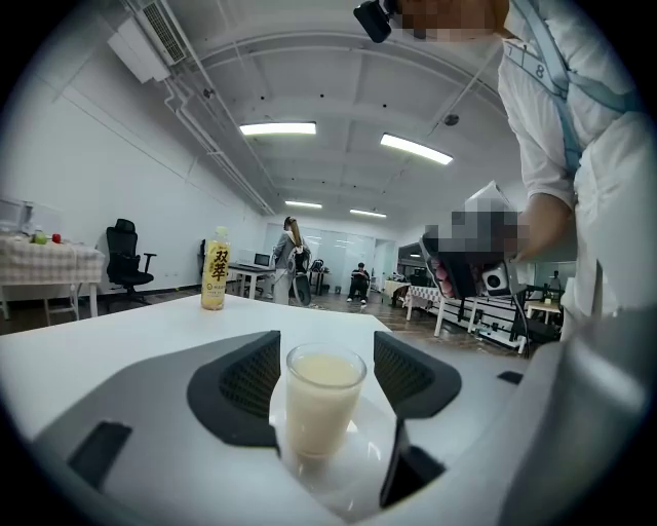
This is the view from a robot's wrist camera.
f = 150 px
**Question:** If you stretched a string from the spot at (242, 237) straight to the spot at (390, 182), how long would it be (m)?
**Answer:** ~4.906 m

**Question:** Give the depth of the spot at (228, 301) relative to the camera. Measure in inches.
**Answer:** Its depth is about 16.9 in.

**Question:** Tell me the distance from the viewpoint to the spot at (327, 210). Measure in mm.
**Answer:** Roughly 5495 mm from the viewpoint.

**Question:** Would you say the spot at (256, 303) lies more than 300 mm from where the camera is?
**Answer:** Yes

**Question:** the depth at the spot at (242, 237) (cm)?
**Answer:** Maybe 459.5 cm.

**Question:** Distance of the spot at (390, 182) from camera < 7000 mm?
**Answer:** Yes

